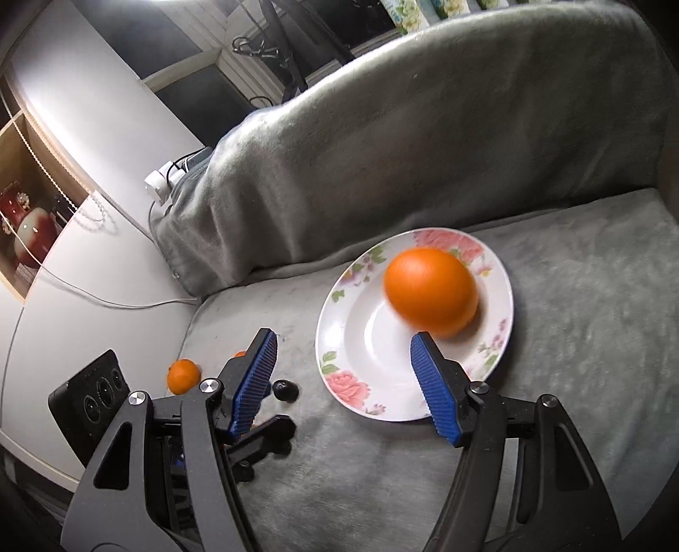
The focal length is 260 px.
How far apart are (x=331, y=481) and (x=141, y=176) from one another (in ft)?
2.26

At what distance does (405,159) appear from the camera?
0.22 meters

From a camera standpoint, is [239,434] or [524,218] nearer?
[239,434]

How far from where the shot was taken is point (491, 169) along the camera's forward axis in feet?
0.66

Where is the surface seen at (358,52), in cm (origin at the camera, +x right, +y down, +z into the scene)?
(5.9, -74.7, 68.0)

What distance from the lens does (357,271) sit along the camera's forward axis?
0.907 ft

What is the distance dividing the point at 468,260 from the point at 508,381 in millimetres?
108

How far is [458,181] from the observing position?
0.732ft

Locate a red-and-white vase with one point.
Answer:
[32,233]

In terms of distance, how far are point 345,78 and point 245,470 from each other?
1.276 ft

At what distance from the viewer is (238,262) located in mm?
406

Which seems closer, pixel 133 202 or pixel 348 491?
pixel 348 491

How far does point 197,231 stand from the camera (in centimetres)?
36.9

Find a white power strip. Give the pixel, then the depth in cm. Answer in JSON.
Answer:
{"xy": [163, 180], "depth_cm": 35.1}

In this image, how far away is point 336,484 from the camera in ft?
0.55

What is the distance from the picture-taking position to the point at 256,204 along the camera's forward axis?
0.32 meters

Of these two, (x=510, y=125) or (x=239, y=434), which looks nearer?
(x=239, y=434)

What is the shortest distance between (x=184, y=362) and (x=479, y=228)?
1.605 feet

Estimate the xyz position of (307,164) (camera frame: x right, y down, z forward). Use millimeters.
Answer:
(-33, -100, 240)
